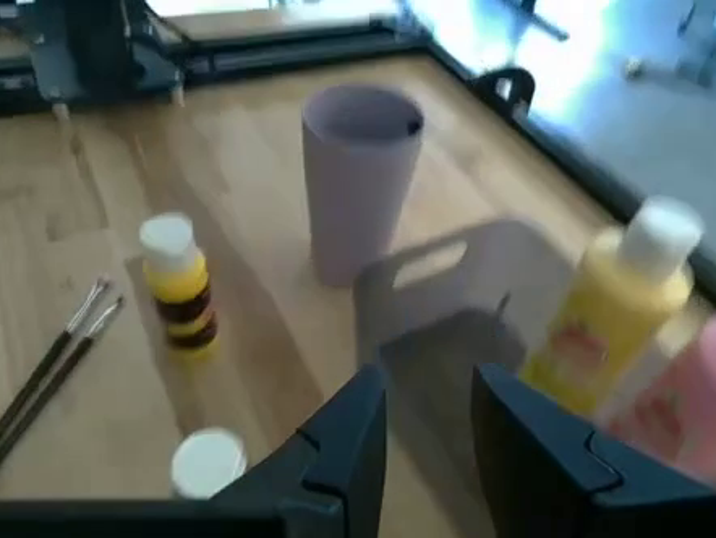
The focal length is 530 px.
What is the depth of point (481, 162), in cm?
53.1
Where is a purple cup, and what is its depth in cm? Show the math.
Location: (363, 120)
Edge pixels: (306, 185), (409, 185)
Span in the image = 409 - 306 = 103 px
True span: about 6.5 cm
Distance = focal length * true span / span in the image = 530 * 6.5 / 103 = 33.4 cm
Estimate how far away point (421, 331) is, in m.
0.38
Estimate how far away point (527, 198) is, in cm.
50.2
